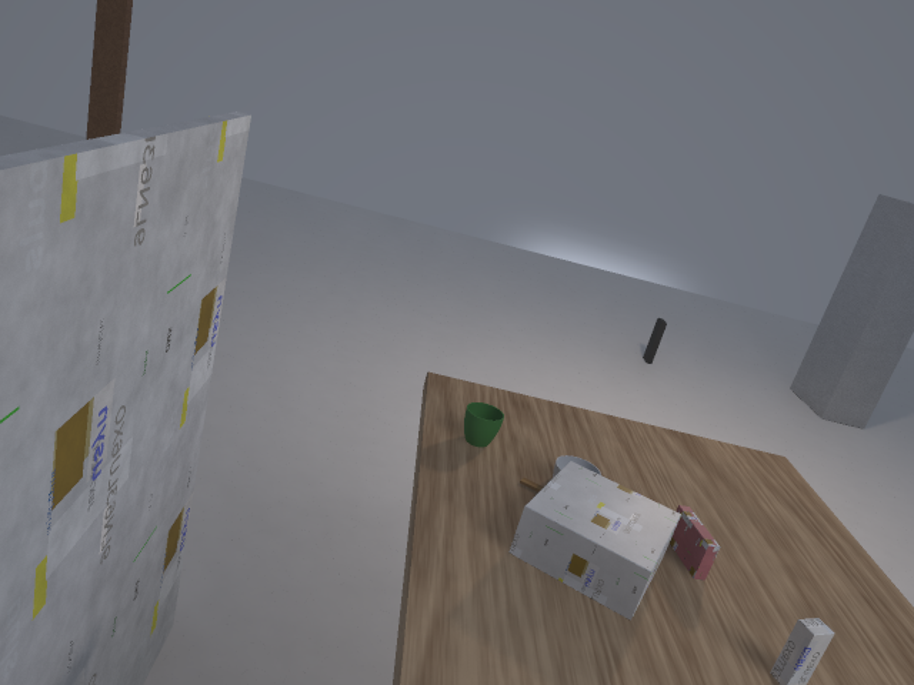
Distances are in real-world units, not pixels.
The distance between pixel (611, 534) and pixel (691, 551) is 14.3 centimeters.
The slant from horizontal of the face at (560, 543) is 90°.
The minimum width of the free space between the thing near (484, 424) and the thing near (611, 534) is 12.3 centimeters.
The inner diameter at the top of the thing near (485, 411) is 4.9 centimeters.
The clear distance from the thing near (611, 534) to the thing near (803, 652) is 13.3 centimeters.
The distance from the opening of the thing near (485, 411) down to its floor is 3.8 centimeters.
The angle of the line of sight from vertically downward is 70°.
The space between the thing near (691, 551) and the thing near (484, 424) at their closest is 24.3 centimeters.
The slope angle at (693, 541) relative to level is 89°.
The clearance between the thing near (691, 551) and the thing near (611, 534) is 2.2 centimeters.
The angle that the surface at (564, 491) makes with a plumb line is 90°.
